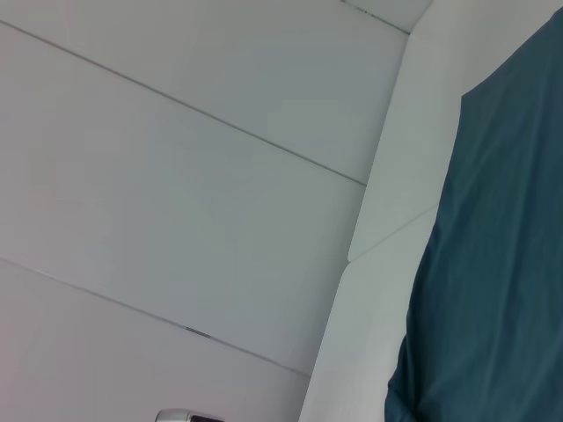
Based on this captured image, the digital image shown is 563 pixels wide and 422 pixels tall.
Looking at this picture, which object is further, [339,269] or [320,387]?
[339,269]

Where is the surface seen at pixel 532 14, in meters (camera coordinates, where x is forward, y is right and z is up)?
(0.657, 0.300, 0.243)

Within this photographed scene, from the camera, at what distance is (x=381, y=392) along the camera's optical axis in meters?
0.63

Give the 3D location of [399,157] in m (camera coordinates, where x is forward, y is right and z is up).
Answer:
(0.936, 0.198, 0.097)

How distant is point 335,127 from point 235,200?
27.3 cm

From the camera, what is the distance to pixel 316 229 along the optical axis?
1.06m

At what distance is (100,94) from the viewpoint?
1.04 metres

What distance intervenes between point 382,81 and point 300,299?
1.719 feet

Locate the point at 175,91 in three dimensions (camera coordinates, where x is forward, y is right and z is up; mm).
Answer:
(1075, -223, 244)

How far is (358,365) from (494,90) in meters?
0.40

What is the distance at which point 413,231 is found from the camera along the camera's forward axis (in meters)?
0.74

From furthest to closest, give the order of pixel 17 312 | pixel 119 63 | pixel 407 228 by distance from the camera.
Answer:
pixel 119 63 > pixel 17 312 > pixel 407 228

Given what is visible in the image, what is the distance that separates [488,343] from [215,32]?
890 millimetres

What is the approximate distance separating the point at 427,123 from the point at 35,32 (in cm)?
76.5

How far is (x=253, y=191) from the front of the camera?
105.2 centimetres

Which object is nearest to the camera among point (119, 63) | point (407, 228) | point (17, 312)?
point (407, 228)

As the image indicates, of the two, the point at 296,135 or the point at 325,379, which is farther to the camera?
the point at 296,135

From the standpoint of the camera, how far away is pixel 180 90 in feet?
3.54

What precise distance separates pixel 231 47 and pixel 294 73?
14.2 centimetres

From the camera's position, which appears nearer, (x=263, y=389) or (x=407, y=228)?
(x=407, y=228)

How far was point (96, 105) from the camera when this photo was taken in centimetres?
103.3

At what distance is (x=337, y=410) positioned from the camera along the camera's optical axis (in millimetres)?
741

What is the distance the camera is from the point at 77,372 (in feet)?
2.96
